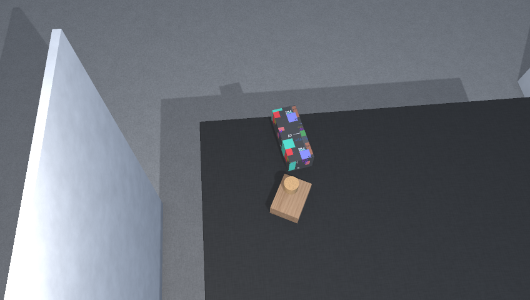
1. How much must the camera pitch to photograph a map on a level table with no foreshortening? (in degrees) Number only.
27
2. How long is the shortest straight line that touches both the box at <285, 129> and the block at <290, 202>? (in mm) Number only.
28
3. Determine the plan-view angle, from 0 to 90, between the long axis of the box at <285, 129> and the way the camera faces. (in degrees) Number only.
17
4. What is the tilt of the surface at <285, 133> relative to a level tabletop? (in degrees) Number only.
0
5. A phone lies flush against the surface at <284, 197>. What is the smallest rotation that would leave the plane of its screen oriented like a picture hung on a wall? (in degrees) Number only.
89
